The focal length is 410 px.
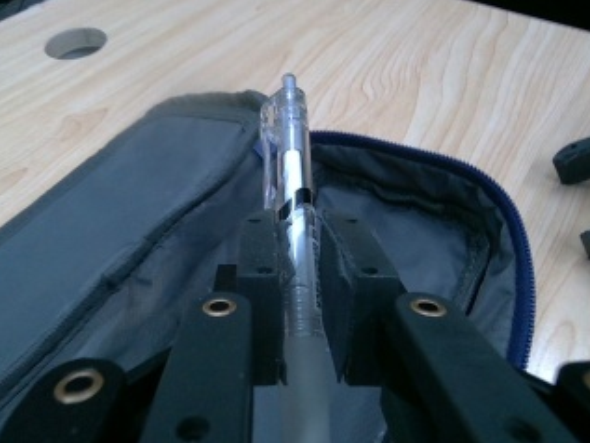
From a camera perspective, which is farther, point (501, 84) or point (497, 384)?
point (501, 84)

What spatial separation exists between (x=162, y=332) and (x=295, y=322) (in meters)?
0.093

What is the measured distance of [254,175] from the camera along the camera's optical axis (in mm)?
194

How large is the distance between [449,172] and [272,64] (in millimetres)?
184

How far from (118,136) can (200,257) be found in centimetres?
11.0

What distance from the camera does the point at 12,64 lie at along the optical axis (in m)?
0.299

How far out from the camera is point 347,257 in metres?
0.086

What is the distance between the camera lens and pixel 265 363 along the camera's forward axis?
0.269 ft

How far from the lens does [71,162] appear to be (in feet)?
0.778

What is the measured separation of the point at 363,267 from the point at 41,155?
9.45 inches

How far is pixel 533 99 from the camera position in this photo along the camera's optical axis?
0.951ft

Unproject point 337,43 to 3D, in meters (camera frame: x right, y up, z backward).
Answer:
(0.034, 0.143, -0.327)

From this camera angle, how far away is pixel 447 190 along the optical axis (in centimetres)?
18.3

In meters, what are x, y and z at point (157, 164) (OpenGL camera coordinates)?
(-0.068, 0.028, -0.194)

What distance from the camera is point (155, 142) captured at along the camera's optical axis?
0.211m

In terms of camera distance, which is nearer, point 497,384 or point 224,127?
point 497,384

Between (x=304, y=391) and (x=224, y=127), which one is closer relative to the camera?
(x=304, y=391)
